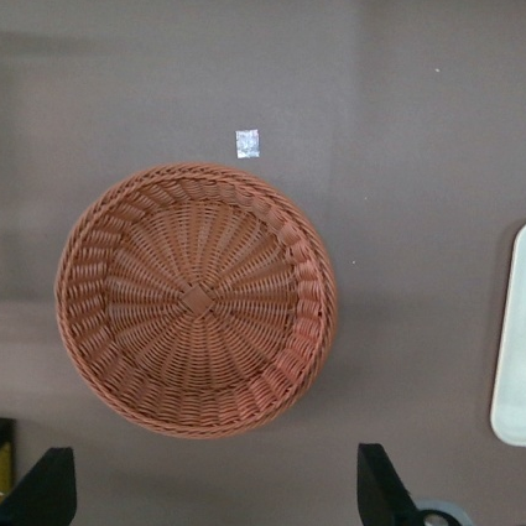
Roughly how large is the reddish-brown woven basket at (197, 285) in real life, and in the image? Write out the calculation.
Physical size ~ 29.0 cm
Edge pixels: (57, 300), (336, 300)
Size in pixels = 336 - 57 = 279 px
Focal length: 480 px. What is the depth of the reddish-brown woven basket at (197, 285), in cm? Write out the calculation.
Distance = focal length * physical size / size in pixels = 480 * 29.0 / 279 = 49.9 cm
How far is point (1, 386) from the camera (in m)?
0.582
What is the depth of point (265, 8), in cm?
50.6
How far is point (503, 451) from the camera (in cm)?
56.4
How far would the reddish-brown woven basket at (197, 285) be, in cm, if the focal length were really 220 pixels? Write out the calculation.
Distance = focal length * physical size / size in pixels = 220 * 29.0 / 279 = 22.9 cm
